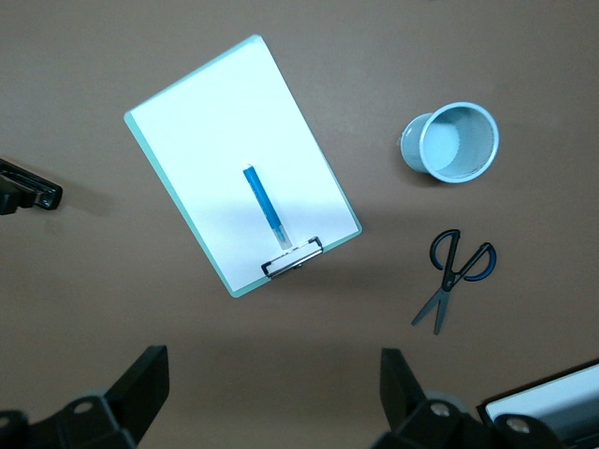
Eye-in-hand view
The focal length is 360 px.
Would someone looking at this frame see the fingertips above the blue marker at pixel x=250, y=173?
No
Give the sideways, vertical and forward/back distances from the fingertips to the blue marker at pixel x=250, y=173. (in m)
Left 0.057 metres; up 0.093 metres; forward 0.354 metres
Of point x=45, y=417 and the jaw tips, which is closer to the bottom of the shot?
Point x=45, y=417
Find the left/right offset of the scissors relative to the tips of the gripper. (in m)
Right 0.237 metres
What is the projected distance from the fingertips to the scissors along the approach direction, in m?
About 0.362 metres
